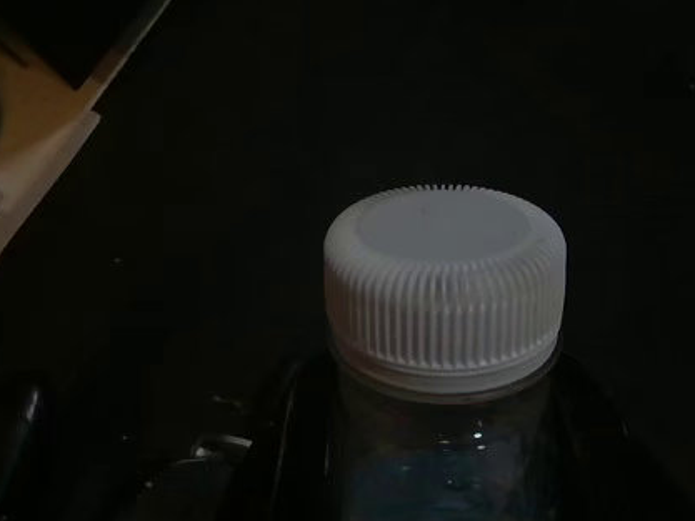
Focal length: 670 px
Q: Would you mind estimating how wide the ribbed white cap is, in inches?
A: 1.0 inches
